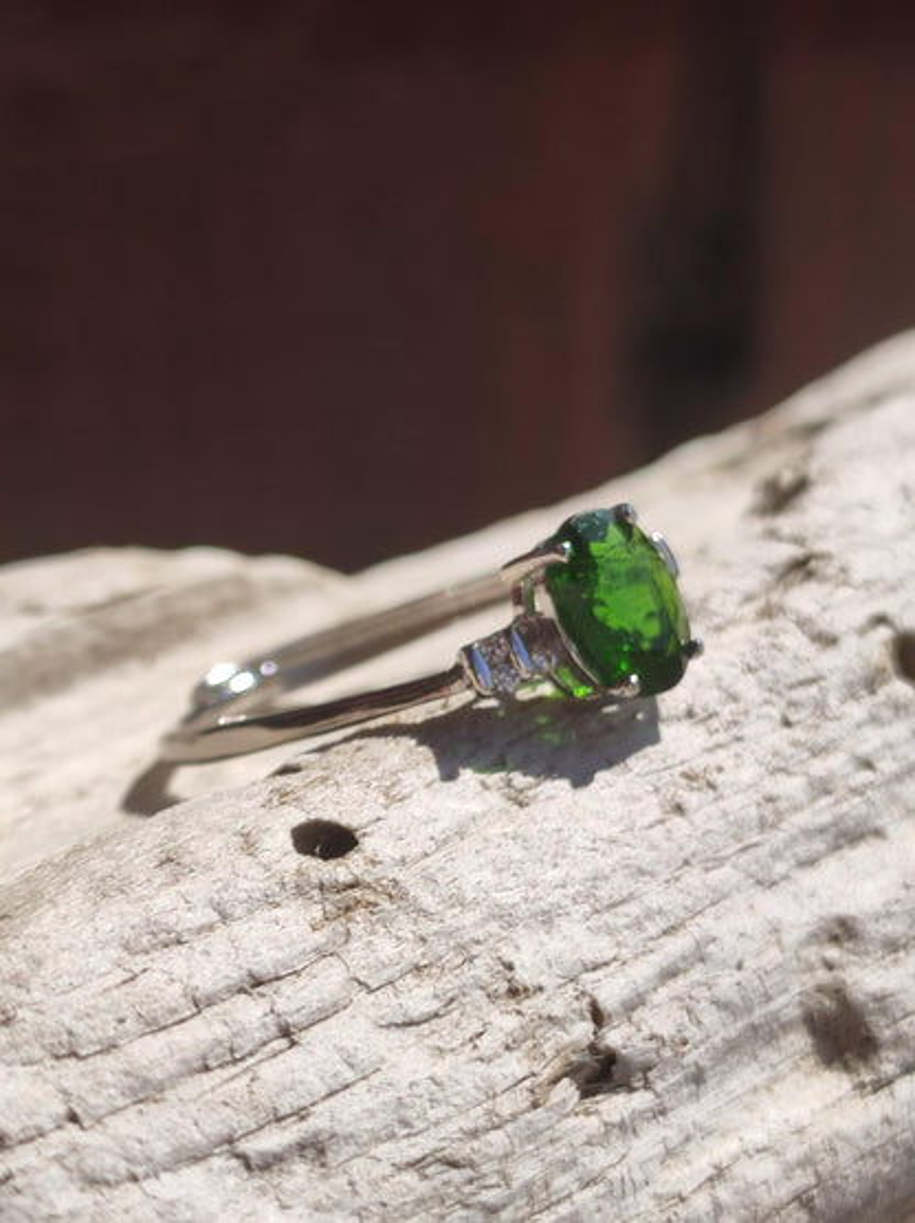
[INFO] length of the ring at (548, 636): 0.9 inches
